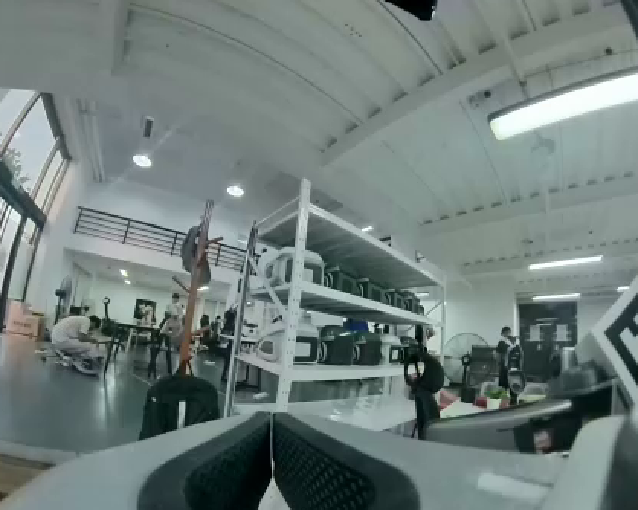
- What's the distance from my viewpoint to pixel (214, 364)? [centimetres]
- Roughly 408.8 centimetres from the viewpoint.
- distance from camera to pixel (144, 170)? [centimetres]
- Depth: 520.9 centimetres.
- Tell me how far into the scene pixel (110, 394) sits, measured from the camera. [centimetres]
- Depth: 144.5 centimetres.
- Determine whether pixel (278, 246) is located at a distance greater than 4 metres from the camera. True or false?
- false
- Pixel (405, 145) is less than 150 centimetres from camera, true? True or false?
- false
